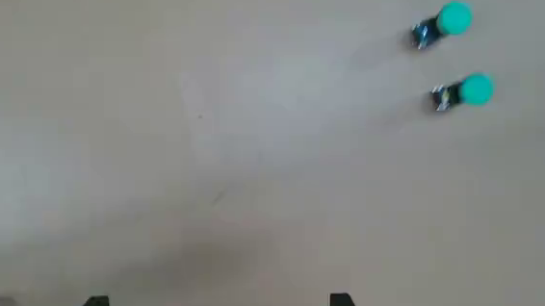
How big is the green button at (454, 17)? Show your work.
True size ≈ 3.8 cm
Opposite edges: (437, 17), (471, 17)
Size in pixels = 471 - 437 = 34 px
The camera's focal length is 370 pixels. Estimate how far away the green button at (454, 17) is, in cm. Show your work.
Distance from the camera = focal length × true size / size in pixels = 370 × 3.8 / 34 = 41.4 cm
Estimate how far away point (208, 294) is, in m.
0.545
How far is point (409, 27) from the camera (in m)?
0.506
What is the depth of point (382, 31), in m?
0.507
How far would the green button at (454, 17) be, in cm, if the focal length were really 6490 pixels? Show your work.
Distance from the camera = focal length × true size / size in pixels = 6490 × 3.8 / 34 = 725.4 cm
